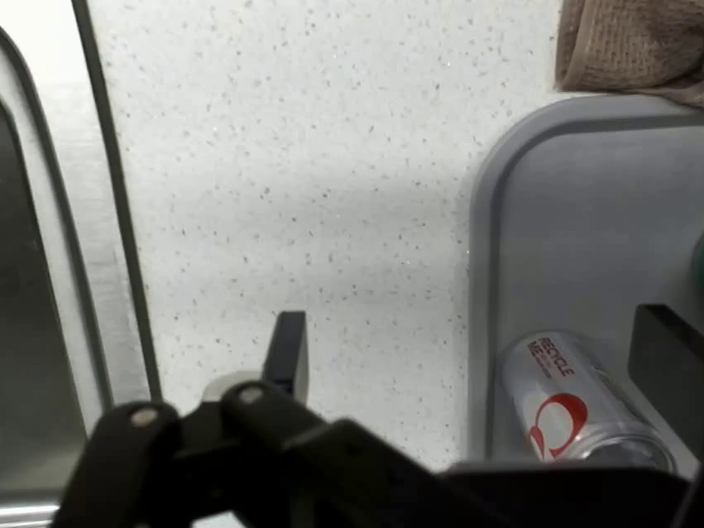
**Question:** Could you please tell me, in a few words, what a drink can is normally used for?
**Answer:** Holding a beverage

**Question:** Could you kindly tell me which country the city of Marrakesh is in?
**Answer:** Morocco

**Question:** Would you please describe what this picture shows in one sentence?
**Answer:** A black robotic gripper is over a speckled white countertop, with a metal sink edge on the left and a grey tray holding a silver can on the right, near a folded brown cloth.

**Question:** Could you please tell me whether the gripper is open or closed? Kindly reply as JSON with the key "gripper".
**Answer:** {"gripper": "open"}

**Question:** The countertop at <309, 180> to the spot at <356, 133>, how far (centimeters)? Digits only.
**Answer:** 3.5

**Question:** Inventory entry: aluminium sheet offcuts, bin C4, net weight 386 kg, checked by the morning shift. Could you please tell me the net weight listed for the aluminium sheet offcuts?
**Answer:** 386 kg

